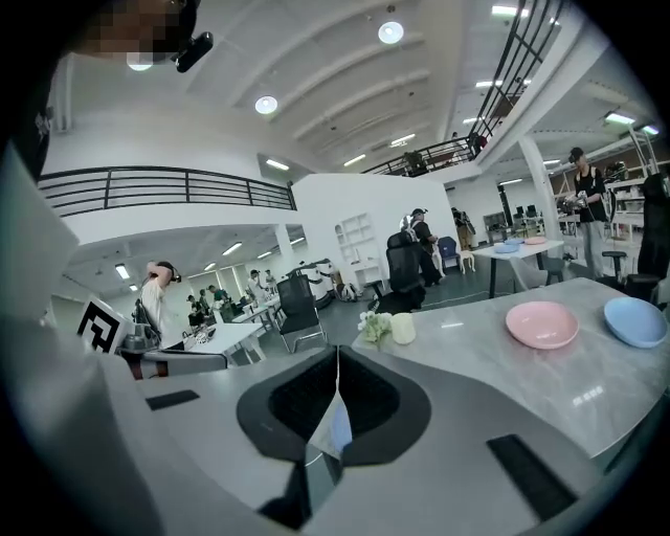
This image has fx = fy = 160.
**Question:** What is the range offset of the spot at pixel 318,202 behind the spot at pixel 429,273?
[A] 9.9 feet [B] 4.8 feet
**Answer:** B

**Question:** need distance the spot at pixel 318,202 to the spot at pixel 429,273
[A] 11.1 feet [B] 37.1 feet [C] 24.8 feet [D] 16.6 feet
**Answer:** A

**Question:** Determine the additional camera distance of the spot at pixel 272,219 over the spot at pixel 427,197.
[A] 0.6 feet [B] 0.3 feet [C] 1.8 feet [D] 1.0 feet
**Answer:** C

**Question:** The spot at pixel 318,288 to the spot at pixel 272,219, how far?
[A] 14.3 feet [B] 10.0 feet [C] 7.0 feet [D] 20.5 feet
**Answer:** C

